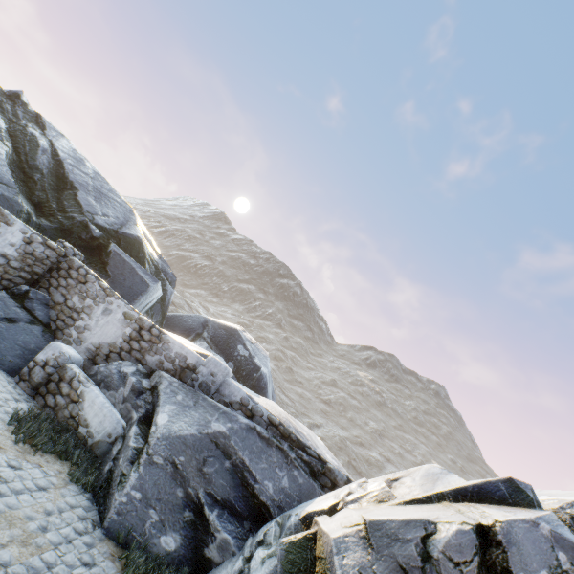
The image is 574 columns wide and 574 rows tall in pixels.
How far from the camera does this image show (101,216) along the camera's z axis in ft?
43.5

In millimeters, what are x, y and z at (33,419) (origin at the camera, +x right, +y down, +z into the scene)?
(-5133, 2682, 6116)

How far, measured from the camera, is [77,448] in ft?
20.5

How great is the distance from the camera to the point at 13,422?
5.78m

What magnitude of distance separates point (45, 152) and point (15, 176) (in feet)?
6.89

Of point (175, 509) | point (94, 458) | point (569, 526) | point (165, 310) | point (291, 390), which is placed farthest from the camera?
point (291, 390)

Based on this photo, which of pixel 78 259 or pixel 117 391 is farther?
pixel 78 259

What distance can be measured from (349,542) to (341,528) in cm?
28

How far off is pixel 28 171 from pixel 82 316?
308 inches

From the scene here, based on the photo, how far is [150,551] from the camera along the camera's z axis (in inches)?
201

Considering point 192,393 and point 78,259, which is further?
point 78,259

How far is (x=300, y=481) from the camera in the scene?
264 inches

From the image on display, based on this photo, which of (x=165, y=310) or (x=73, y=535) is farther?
(x=165, y=310)

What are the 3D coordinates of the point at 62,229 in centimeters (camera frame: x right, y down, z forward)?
(-860, -220, 1160)

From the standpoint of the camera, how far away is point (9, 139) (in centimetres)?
1184

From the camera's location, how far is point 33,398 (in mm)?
7159

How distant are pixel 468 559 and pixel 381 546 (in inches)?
37.3

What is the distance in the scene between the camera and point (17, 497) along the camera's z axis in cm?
443

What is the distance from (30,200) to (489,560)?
52.9 feet

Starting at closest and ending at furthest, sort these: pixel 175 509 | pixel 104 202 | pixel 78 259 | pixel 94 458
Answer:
pixel 175 509 < pixel 94 458 < pixel 78 259 < pixel 104 202

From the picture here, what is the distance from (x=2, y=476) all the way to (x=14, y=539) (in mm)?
1148

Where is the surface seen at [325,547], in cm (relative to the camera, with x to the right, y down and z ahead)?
(52, 355, 418)

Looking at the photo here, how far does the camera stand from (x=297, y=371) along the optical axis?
58.0 meters
